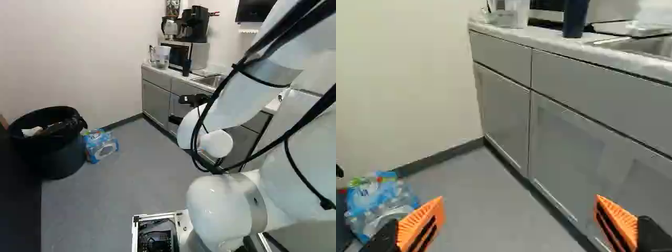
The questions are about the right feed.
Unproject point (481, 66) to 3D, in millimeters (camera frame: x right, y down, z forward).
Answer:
(-129, -344, 1213)

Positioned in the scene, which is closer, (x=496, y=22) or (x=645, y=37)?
(x=645, y=37)

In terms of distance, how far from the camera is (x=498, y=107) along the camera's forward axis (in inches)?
46.32

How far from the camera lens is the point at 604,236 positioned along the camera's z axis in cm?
70.1

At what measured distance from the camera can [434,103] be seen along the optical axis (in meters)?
1.266

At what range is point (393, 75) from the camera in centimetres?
110.9

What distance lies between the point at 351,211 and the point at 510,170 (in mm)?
859

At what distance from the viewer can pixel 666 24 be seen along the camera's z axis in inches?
33.76

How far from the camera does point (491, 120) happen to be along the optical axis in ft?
4.292

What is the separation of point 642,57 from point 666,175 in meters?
0.317

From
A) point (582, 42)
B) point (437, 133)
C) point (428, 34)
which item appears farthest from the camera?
point (437, 133)

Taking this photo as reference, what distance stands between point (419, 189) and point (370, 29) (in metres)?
0.850

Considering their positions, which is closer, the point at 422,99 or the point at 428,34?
the point at 428,34

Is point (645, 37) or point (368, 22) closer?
point (645, 37)

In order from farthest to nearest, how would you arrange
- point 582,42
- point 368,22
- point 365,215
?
point 368,22
point 365,215
point 582,42

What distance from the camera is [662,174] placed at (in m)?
0.478

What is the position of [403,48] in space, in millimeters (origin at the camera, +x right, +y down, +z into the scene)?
(-507, -385, 1087)

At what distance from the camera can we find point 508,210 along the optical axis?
0.996m

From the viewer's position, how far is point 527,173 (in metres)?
1.096

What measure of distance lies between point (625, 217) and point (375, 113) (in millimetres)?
1290

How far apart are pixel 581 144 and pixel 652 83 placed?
312 mm

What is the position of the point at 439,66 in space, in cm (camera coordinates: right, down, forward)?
(-36.9, -33.4, 119.9)

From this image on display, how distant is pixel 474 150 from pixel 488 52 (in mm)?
710
